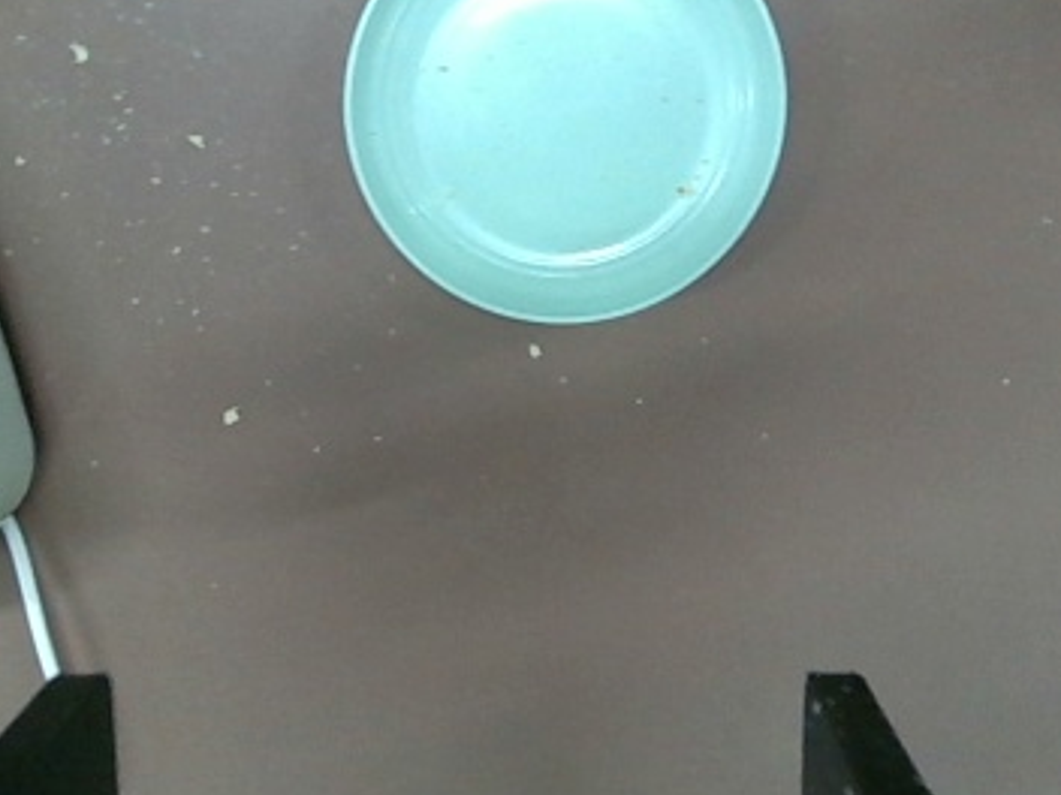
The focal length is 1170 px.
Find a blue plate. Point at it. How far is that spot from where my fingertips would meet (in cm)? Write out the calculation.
Where the fingertips would meet: pixel (463, 698), depth: about 16.4 cm
Blue plate: pixel (565, 70), depth: about 53.9 cm
Ahead = object depth - fingertip depth = 53.9 - 16.4 = 37.5 cm
Right of the fingertips: about 2.3 cm
Down from the fingertips: about -14.8 cm
Total distance = sqrt(ahead^2 + right^2 + down^2) = sqrt(37.5^2 + 2.3^2 + (-14.8)^2) = 40.4 cm
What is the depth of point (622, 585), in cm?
59.6
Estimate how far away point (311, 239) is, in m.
0.55
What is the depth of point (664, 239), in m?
0.55
